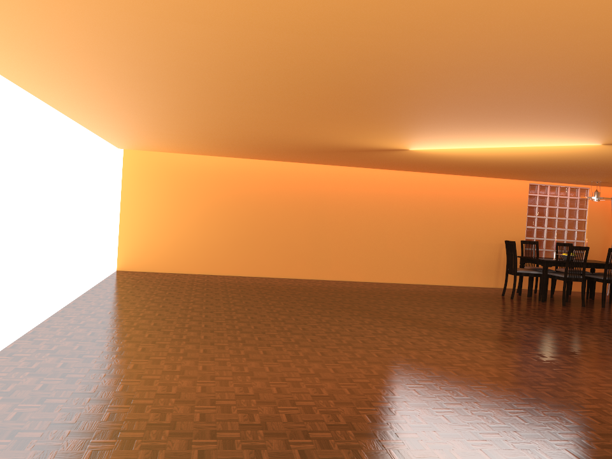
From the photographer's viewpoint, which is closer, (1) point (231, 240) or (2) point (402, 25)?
(2) point (402, 25)

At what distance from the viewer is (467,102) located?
330 cm

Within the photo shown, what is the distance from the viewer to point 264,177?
8.42 metres

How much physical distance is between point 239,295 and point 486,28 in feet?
16.3

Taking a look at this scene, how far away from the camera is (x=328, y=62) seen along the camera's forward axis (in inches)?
103

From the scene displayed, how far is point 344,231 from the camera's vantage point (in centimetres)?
865

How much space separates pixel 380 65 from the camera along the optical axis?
260 centimetres

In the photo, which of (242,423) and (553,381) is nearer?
(242,423)

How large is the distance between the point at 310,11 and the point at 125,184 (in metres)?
6.66

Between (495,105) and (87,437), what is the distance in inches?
109

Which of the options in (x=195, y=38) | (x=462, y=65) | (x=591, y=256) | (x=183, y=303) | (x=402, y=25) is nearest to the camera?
(x=402, y=25)

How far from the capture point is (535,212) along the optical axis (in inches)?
362

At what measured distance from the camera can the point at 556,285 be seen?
30.5 ft

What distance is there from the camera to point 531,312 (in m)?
6.77

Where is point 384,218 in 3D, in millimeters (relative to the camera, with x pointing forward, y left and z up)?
(8751, -1211, 168)

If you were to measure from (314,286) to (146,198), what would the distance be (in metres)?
2.74

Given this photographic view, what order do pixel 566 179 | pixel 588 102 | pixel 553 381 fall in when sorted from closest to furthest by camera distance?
pixel 588 102
pixel 553 381
pixel 566 179

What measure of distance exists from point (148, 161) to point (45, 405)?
5782mm

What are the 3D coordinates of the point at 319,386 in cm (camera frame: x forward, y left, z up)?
(332, -8, -92)

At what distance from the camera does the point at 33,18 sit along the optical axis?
2222mm

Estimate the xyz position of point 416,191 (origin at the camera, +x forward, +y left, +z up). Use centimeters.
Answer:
(882, -172, 59)

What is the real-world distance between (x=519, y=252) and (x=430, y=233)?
1541 mm

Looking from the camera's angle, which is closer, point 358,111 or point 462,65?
point 462,65
